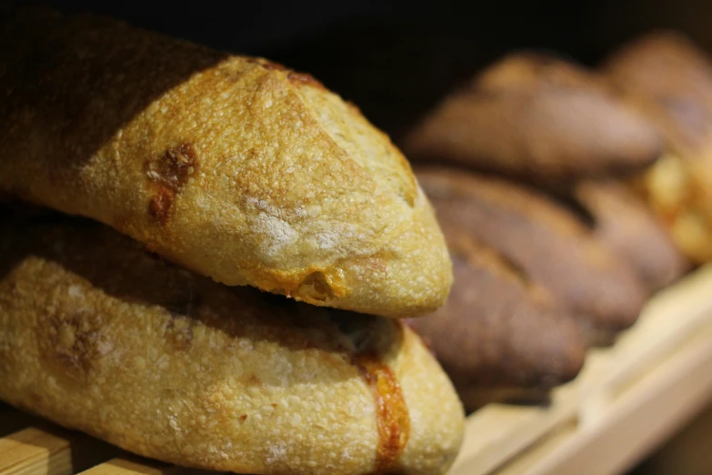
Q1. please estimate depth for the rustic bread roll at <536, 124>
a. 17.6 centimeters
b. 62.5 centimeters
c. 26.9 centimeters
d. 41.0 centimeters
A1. b

